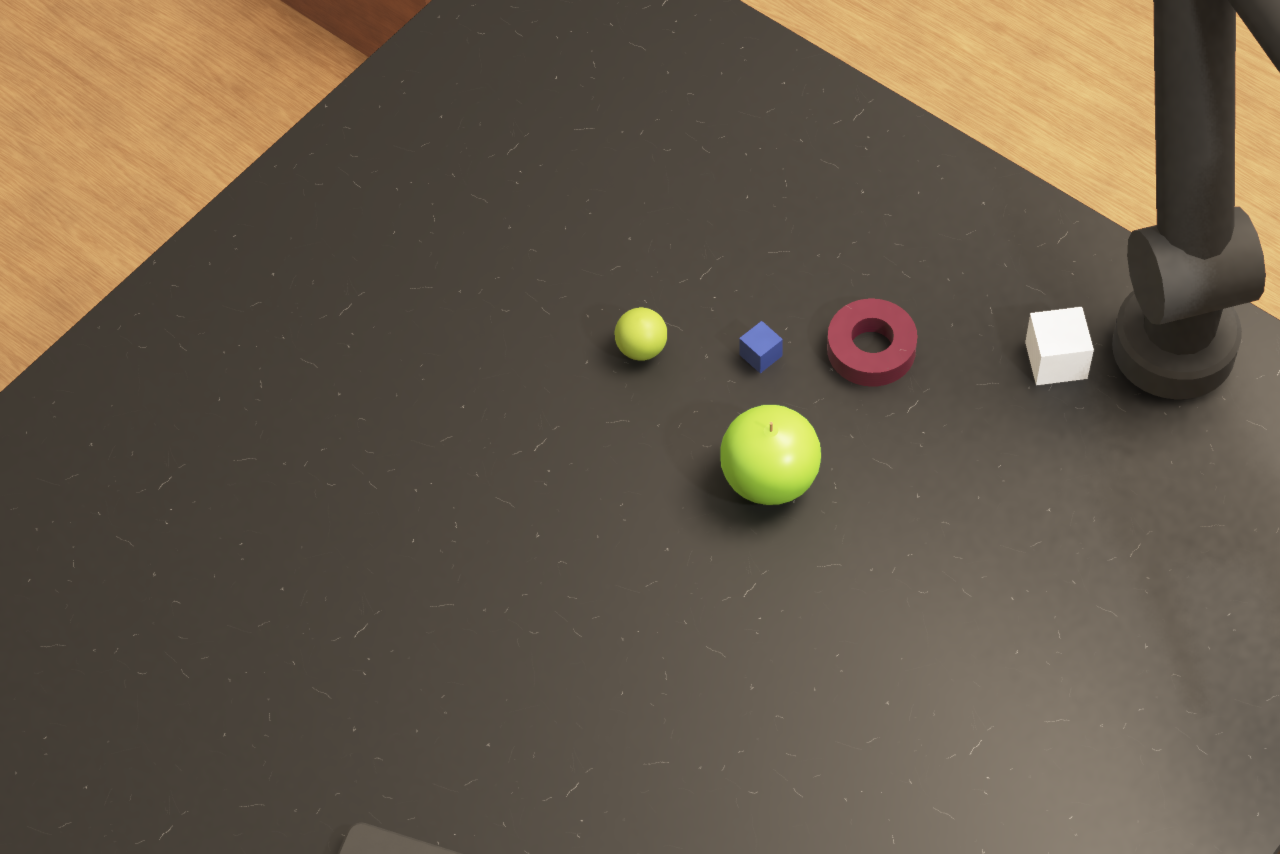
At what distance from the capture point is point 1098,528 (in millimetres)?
1854

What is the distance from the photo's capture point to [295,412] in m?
1.928

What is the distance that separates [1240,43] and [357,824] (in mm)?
1909

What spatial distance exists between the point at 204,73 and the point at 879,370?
5.163 feet

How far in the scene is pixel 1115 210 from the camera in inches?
121.47

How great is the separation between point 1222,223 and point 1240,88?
1453 mm

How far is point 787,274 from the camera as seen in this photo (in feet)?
6.498

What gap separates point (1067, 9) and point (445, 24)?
4.414ft

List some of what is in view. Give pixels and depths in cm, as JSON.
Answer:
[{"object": "ball", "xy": [641, 334], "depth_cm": 191.2}]

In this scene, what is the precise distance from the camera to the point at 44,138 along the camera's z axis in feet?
10.482

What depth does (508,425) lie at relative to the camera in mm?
1916

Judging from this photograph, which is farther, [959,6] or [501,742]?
[959,6]

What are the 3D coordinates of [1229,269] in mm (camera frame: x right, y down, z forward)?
(416, -111, 1806)

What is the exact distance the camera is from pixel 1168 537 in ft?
6.064

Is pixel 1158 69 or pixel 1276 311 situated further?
pixel 1276 311

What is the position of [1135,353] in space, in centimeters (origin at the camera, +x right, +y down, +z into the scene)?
(36.6, -5.4, 189.2)

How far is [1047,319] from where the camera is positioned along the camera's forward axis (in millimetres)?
1904
